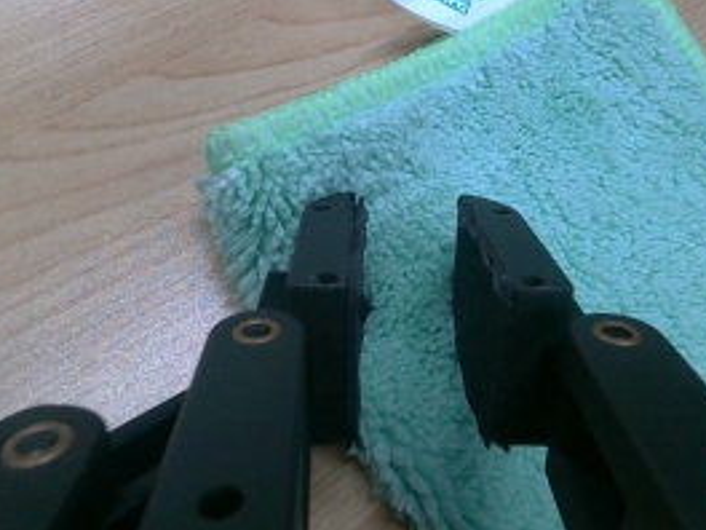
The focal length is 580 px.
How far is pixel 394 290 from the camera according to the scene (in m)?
0.100

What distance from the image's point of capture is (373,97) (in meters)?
0.112

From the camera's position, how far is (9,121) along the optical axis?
0.365ft

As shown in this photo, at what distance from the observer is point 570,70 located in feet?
0.422

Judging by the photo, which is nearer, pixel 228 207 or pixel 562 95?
pixel 228 207

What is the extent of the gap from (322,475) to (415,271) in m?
0.038

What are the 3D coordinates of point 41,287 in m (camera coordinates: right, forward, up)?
(-0.054, 0.101, -0.004)

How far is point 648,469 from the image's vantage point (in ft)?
0.171

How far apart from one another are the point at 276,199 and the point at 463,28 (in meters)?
0.060

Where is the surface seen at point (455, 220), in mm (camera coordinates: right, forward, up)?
(19, 107, 8)

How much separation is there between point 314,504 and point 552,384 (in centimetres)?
4.6

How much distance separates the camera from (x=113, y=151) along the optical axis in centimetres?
11.3

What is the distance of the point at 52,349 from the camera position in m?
0.098

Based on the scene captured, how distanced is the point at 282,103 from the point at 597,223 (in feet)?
0.230

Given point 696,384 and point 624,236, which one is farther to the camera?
point 624,236

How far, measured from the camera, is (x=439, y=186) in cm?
10.9

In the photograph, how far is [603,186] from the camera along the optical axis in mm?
119

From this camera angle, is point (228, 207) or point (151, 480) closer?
point (151, 480)

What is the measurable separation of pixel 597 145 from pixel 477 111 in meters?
0.028

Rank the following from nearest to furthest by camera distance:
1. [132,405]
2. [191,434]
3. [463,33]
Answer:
[191,434], [132,405], [463,33]

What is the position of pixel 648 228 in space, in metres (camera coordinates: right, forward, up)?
(0.060, 0.116, 0.007)

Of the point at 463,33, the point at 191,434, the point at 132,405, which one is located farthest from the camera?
the point at 463,33

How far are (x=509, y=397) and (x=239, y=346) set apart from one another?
0.117 ft
